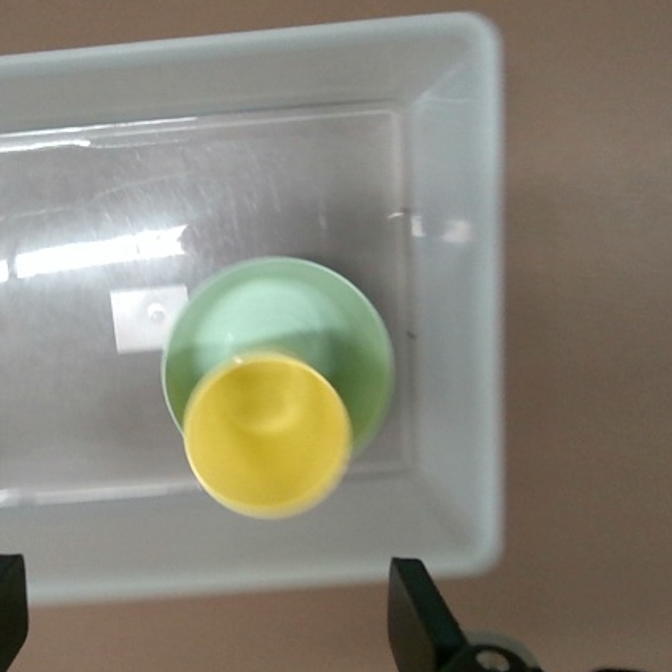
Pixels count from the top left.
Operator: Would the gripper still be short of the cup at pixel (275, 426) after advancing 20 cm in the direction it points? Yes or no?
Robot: No.
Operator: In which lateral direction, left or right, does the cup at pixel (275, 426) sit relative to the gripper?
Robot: Right.
